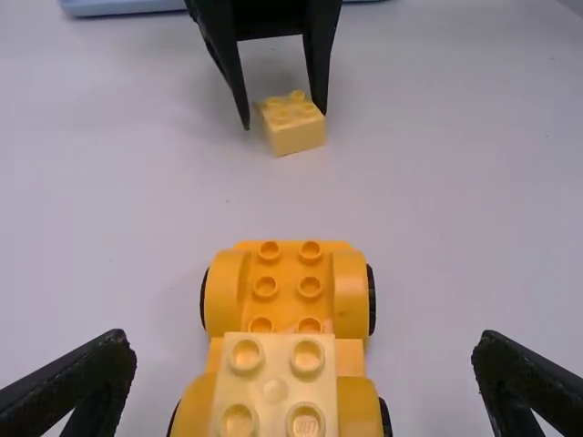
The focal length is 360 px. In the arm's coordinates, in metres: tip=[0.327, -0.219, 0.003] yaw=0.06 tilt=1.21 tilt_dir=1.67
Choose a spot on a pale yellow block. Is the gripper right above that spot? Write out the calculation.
Pale yellow block: pixel (275, 387)
Spot straight below the gripper: (301, 351)
Offset right in the picture ≈ -0.007 m
Offset up in the picture ≈ -0.009 m
Picture right, in the arm's axes = (cos(yaw), sin(yaw)) = (cos(0.06), sin(0.06)) = (0.998, 0.060)
Picture up, in the arm's axes = (-sin(yaw), cos(yaw)) = (-0.060, 0.998)
Move = offset right * picture right + offset up * picture up = -0.007 * (0.998, 0.060) + (-0.009) * (-0.060, 0.998) = (-0.006, -0.009) m
New position = tip + move = (0.327, -0.219) + (-0.006, -0.009) = (0.321, -0.228) m
Distance to move = sqrt((-0.006)^2 + (-0.009)^2) = 0.011 m
Lined up (within 0.02 m)? 0.011 < 0.02, so yes
